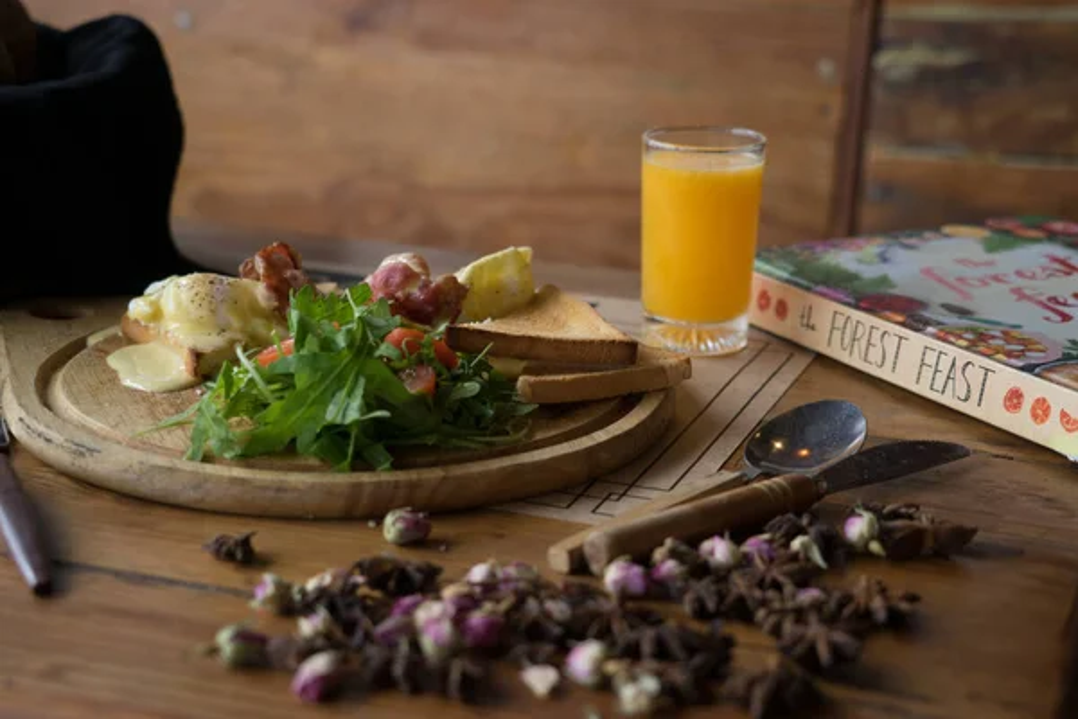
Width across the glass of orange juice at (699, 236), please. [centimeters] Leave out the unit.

5.5

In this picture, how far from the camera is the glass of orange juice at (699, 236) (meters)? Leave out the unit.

0.951

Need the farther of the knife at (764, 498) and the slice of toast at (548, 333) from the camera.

slice of toast

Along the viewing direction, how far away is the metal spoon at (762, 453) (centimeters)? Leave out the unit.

80.5

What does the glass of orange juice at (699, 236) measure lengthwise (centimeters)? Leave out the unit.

11.0

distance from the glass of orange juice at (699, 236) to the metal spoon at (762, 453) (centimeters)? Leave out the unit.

17.7

